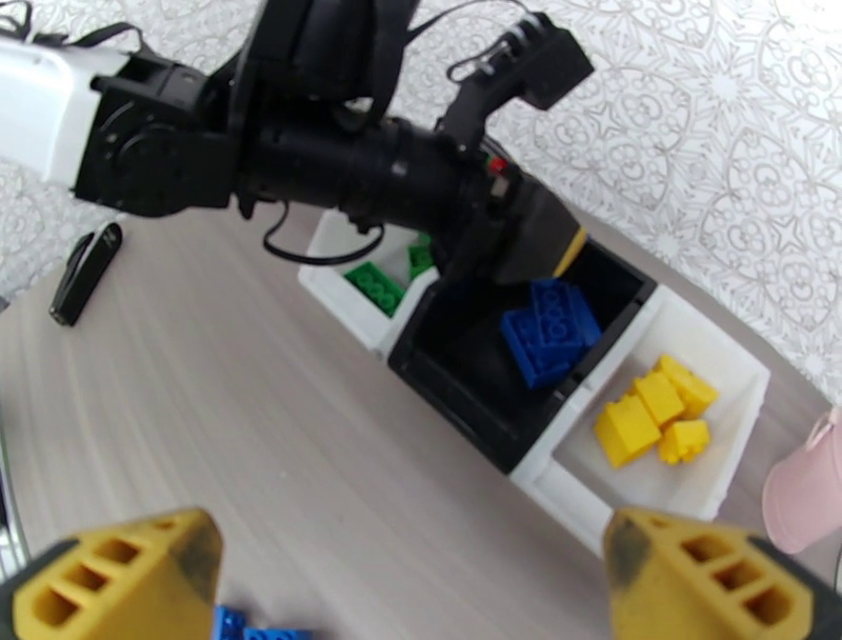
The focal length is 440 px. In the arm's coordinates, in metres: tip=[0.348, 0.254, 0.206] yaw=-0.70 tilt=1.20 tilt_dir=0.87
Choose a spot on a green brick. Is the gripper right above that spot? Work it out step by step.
Green brick: at (378, 287)
Spot straight below the gripper: (427, 604)
Error right in the image ≈ -0.038 m
Error up in the image ≈ 0.248 m
Image right, in the arm's axes = (cos(yaw), sin(yaw)) = (cos(-0.70), sin(-0.70)) = (0.765, -0.644)
Image up, in the arm's axes = (-sin(yaw), cos(yaw)) = (0.644, 0.765)
Move = error right × image right + error up × image up = -0.038 × (0.765, -0.644) + 0.248 × (0.644, 0.765) = (0.131, 0.214) m
Goal = tip + move = (0.348, 0.254) + (0.131, 0.214) = (0.479, 0.468) m
Distance to move = √(0.131² + 0.214²) = 0.251 m
Lined up (within 0.02 m)? 0.251 ≥ 0.02, so no
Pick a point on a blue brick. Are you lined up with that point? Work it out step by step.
Blue brick: at (519, 325)
Spot straight below the gripper: (427, 604)
Error right in the image ≈ 0.077 m
Error up in the image ≈ 0.206 m
Image right, in the arm's axes = (cos(yaw), sin(yaw)) = (cos(-0.70), sin(-0.70)) = (0.765, -0.644)
Image up, in the arm's axes = (-sin(yaw), cos(yaw)) = (0.644, 0.765)
Move = error right × image right + error up × image up = 0.077 × (0.765, -0.644) + 0.206 × (0.644, 0.765) = (0.192, 0.108) m
Goal = tip + move = (0.348, 0.254) + (0.192, 0.108) = (0.540, 0.362) m
Distance to move = √(0.192² + 0.108²) = 0.220 m
Lined up (within 0.02 m)? 0.220 ≥ 0.02, so no
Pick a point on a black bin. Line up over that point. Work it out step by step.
Black bin: at (454, 350)
Spot straight below the gripper: (427, 604)
Error right in the image ≈ 0.025 m
Error up in the image ≈ 0.199 m
Image right, in the arm's axes = (cos(yaw), sin(yaw)) = (cos(-0.70), sin(-0.70)) = (0.765, -0.644)
Image up, in the arm's axes = (-sin(yaw), cos(yaw)) = (0.644, 0.765)
Move = error right × image right + error up × image up = 0.025 × (0.765, -0.644) + 0.199 × (0.644, 0.765) = (0.147, 0.136) m
Goal = tip + move = (0.348, 0.254) + (0.147, 0.136) = (0.495, 0.390) m
Distance to move = √(0.147² + 0.136²) = 0.200 m
Lined up to begin with (within 0.02 m)? 0.200 ≥ 0.02, so no
